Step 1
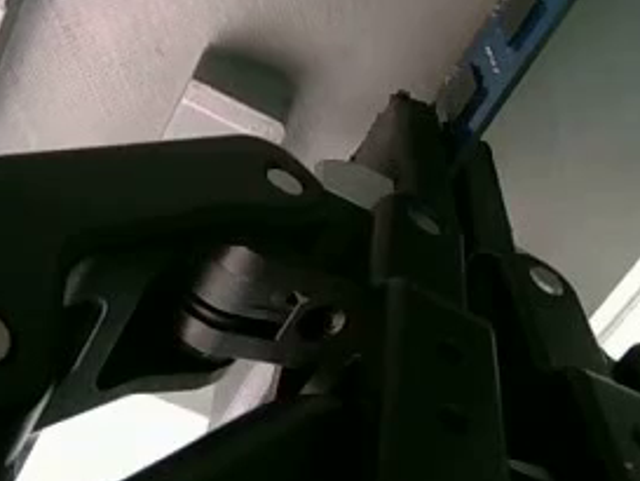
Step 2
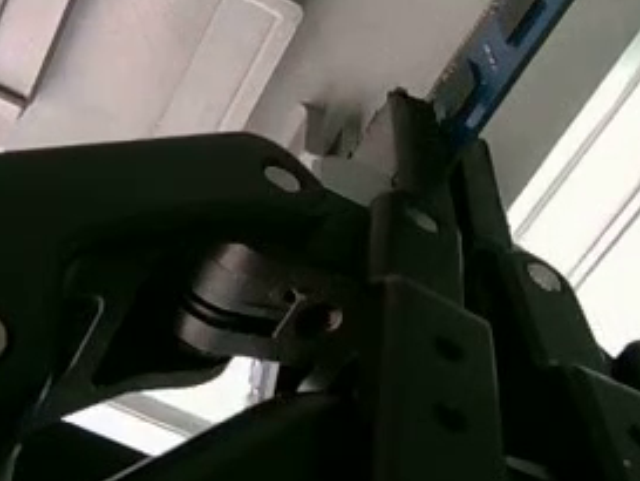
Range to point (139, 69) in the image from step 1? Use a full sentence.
The camera is separated from point (139, 69) in the image from step 1 by 15.9 cm.

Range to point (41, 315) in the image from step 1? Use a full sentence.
Point (41, 315) in the image from step 1 is at a depth of 8.3 cm.

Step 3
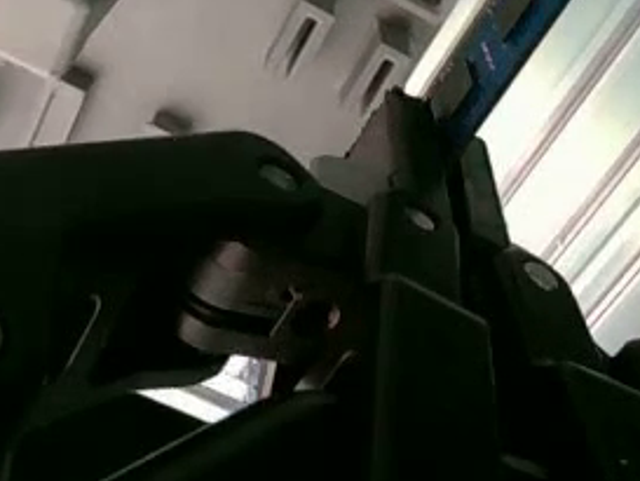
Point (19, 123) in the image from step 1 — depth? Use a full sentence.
Point (19, 123) in the image from step 1 is at a depth of 16.5 cm.

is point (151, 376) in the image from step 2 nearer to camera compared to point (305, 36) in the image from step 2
Yep.

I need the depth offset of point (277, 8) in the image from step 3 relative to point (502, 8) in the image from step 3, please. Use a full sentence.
Compared with point (502, 8) in the image from step 3, point (277, 8) in the image from step 3 is farther from the lens by 22.8 cm.

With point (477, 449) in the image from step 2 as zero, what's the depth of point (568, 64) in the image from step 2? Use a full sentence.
How much farther point (568, 64) in the image from step 2 is than point (477, 449) in the image from step 2 from the camera: 13.8 cm.

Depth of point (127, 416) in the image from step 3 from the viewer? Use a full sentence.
Measured from the camera, point (127, 416) in the image from step 3 is 10.3 cm away.

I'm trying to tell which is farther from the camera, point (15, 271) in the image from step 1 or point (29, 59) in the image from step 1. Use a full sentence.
Of point (15, 271) in the image from step 1 and point (29, 59) in the image from step 1, the one farther from the camera is point (29, 59) in the image from step 1.

